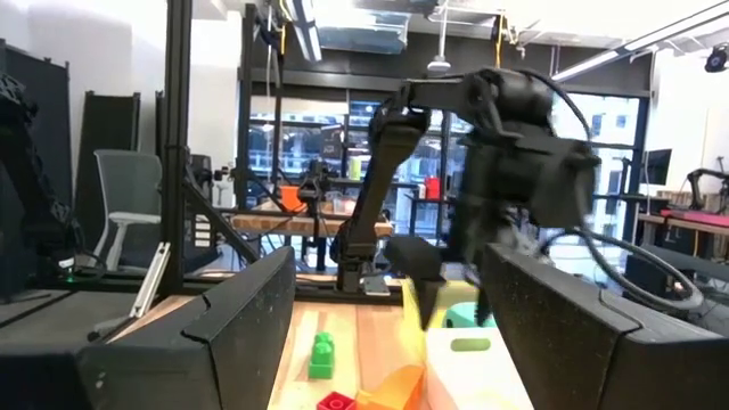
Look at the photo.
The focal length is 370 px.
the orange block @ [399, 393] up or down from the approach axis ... down
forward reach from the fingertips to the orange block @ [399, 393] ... 0.219 m
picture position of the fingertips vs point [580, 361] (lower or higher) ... higher
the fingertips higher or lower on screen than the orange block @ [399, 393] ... higher
